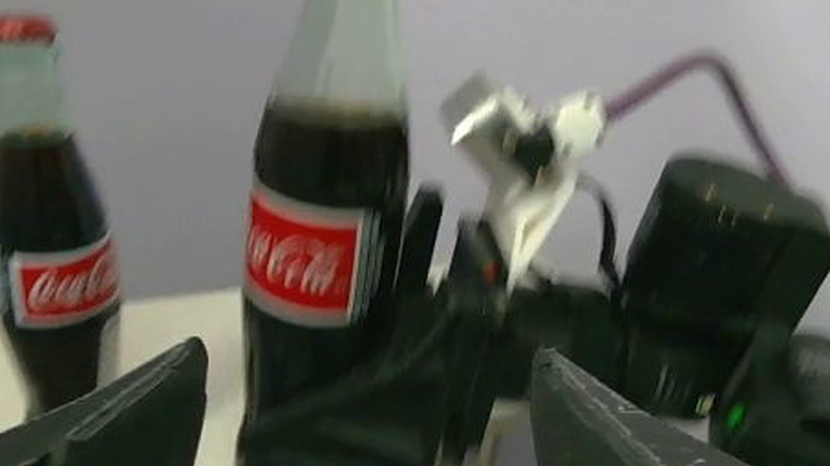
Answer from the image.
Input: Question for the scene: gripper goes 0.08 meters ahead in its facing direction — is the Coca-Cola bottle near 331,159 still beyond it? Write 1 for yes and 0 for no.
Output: 1
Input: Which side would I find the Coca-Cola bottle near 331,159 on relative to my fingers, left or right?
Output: left
